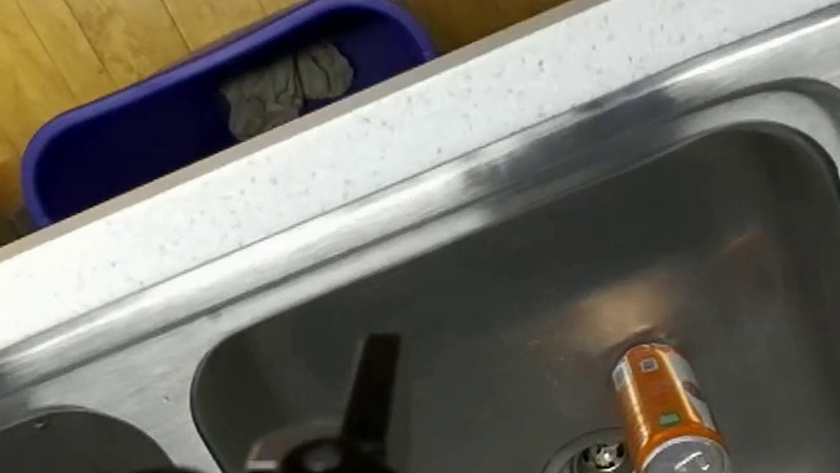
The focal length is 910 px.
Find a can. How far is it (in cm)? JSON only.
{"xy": [665, 401], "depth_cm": 56.7}
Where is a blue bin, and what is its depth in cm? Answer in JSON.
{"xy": [111, 147], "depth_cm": 93.1}
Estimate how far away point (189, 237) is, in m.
0.44
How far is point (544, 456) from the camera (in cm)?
66.4
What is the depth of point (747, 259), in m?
0.60
